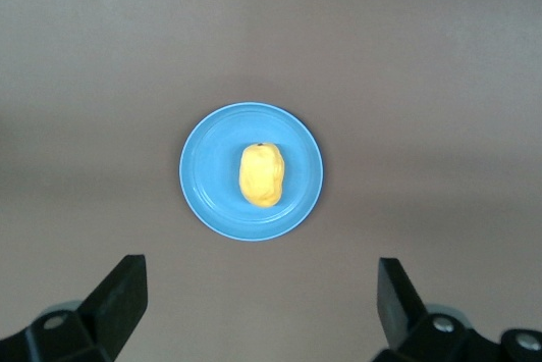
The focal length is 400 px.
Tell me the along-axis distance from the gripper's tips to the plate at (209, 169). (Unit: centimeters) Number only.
39.5
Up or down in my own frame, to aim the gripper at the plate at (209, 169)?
down
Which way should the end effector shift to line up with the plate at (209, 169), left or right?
left
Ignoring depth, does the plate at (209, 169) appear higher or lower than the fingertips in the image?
higher
